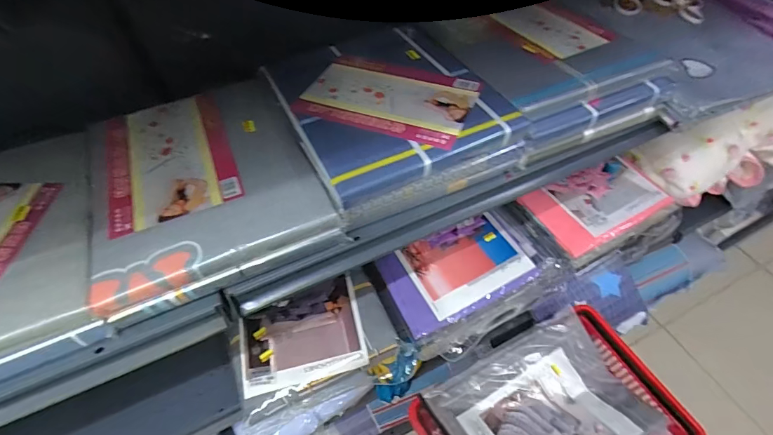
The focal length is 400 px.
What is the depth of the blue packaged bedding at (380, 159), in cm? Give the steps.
Edges: (320, 180), (513, 105)
Actual size ≈ 27.7 cm
Size in pixels = √((513 − 320)² + (180 − 105)²) = 207 px
Depth = focal length × actual size ÷ size in pixels = 400 × 27.7 ÷ 207 = 53.5 cm
